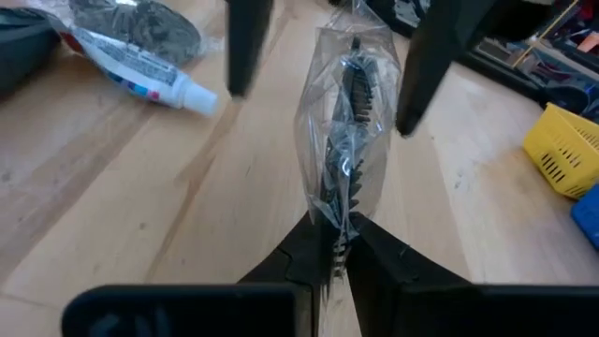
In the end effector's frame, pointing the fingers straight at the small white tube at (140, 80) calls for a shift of 109 millimetres left and 43 millimetres up.
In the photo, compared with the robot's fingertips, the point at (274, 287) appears lower.
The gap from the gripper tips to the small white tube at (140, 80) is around 152 millimetres.
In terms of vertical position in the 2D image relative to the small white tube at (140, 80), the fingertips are further down.
